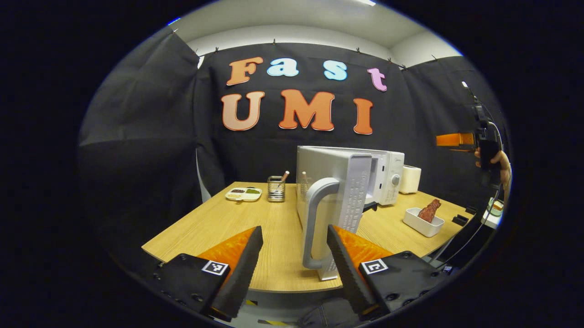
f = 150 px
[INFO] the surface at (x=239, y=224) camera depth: 392 millimeters
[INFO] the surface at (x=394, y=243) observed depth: 261 millimeters
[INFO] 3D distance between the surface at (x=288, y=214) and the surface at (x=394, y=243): 374 millimeters
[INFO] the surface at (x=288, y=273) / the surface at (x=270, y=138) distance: 894 millimeters
